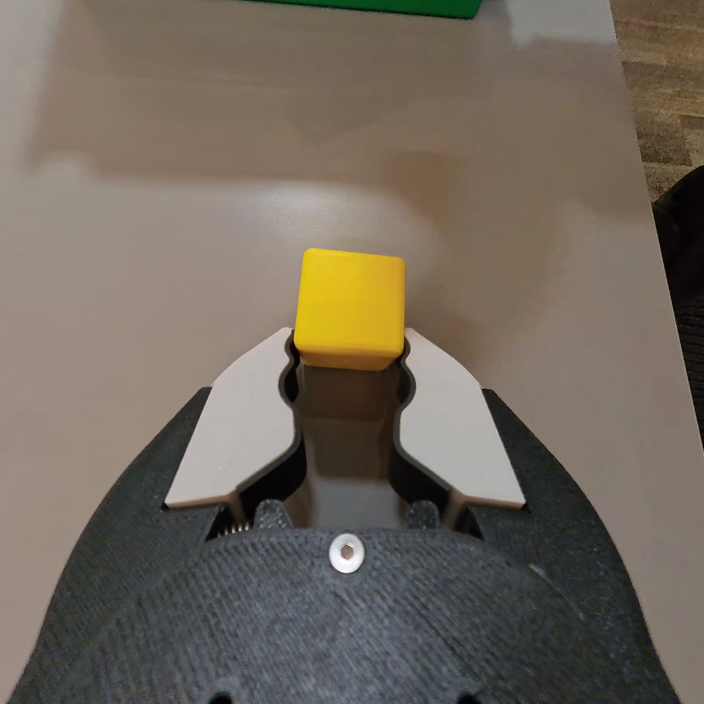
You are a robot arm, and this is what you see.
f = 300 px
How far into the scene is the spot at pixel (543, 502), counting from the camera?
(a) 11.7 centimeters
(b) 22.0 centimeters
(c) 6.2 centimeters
(c)
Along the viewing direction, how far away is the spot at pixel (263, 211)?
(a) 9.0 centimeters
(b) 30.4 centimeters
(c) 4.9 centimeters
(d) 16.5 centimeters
(d)
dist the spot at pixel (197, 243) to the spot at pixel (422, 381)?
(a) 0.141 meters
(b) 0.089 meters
(a)
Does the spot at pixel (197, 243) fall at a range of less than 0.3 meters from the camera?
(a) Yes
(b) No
(a)
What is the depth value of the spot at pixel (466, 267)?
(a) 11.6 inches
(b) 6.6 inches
(b)
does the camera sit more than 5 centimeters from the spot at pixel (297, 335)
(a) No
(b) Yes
(b)
